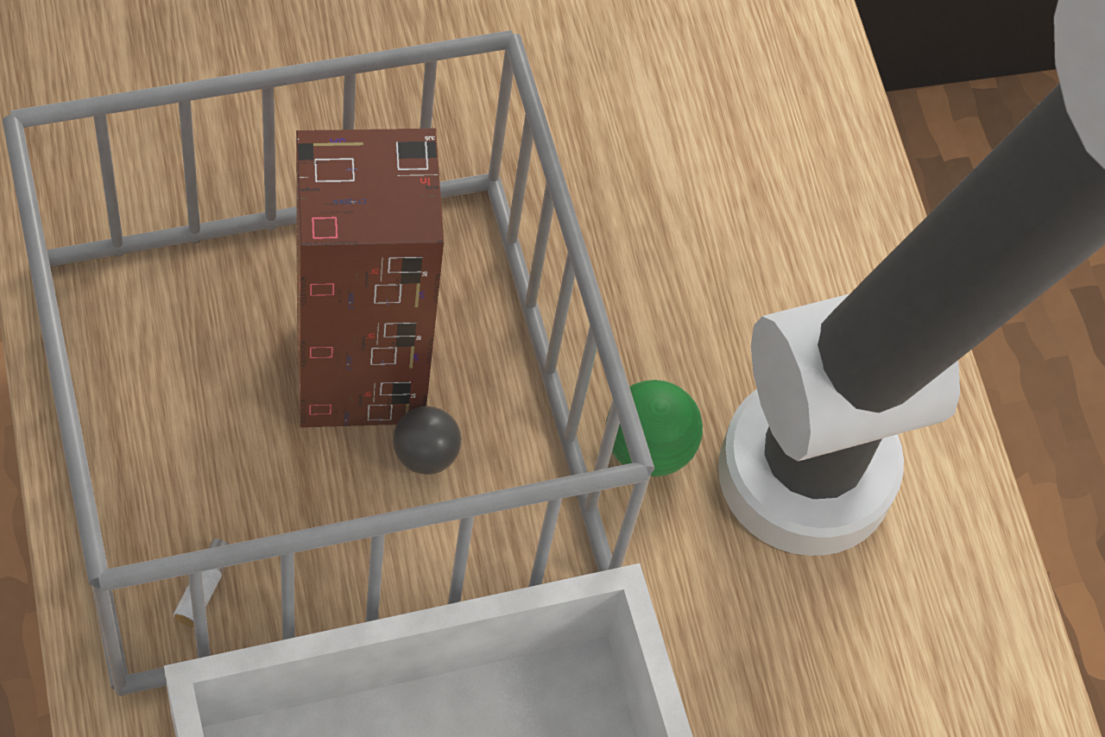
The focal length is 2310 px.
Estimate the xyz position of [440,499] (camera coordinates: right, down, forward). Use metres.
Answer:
(-0.065, 0.076, 1.344)

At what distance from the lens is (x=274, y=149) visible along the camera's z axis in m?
1.339

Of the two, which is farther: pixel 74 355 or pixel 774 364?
pixel 74 355

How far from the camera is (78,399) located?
4.433 ft

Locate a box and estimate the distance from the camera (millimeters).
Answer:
(366, 273), 1201 millimeters

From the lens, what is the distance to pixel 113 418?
134.8 centimetres

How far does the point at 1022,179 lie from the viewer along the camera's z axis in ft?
3.048

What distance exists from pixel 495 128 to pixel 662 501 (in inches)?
9.63

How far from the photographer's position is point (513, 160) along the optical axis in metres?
1.457

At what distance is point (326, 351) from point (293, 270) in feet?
0.473

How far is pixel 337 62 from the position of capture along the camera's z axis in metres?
1.282

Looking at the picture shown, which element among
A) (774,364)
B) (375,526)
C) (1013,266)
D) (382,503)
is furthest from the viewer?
(382,503)

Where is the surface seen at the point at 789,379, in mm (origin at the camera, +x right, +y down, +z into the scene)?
(125, 6, 1223)

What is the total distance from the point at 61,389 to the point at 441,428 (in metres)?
0.239

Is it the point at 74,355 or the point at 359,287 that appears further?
the point at 74,355

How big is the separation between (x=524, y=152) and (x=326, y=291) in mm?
172

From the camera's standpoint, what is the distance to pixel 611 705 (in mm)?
1292

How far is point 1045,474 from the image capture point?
2.388 metres
